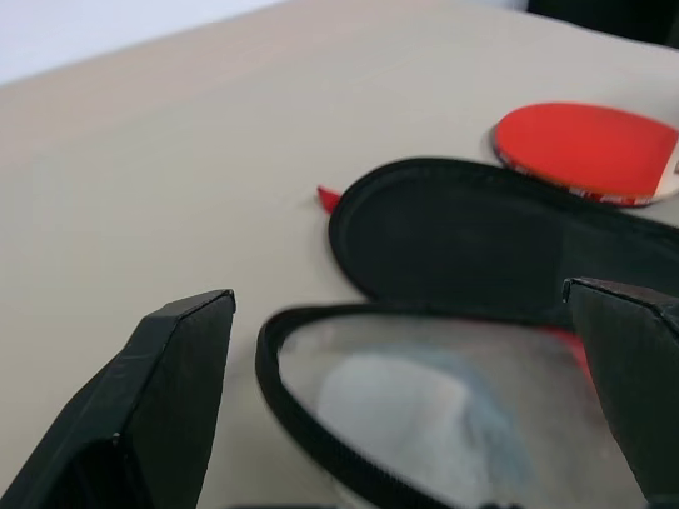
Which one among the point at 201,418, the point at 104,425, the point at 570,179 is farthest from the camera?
the point at 570,179

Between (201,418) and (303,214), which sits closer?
(201,418)

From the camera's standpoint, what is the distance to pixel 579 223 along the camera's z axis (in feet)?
1.099

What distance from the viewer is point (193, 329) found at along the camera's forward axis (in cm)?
8.1

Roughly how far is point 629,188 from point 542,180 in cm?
6.4

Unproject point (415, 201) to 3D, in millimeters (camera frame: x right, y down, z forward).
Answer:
(55, -37, 353)

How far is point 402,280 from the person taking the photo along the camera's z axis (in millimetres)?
297

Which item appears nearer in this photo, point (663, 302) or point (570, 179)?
point (663, 302)

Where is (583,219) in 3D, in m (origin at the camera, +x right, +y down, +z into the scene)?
(0.171, -0.024, 0.337)

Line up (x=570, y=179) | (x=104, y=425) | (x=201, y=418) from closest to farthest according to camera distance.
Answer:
(x=104, y=425) → (x=201, y=418) → (x=570, y=179)

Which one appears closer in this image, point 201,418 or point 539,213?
point 201,418

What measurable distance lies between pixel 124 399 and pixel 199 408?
2.1 centimetres

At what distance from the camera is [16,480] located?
0.183 feet

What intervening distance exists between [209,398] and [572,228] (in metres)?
0.310

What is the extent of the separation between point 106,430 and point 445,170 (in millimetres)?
351

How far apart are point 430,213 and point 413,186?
0.031 metres

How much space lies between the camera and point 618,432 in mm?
84

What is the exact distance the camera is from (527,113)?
0.448 m

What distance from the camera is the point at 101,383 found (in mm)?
65

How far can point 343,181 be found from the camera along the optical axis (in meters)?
0.376

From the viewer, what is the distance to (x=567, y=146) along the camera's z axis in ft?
1.323

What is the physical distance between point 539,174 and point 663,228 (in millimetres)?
95

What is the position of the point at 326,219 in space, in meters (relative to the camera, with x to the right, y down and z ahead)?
(-0.009, -0.024, 0.343)
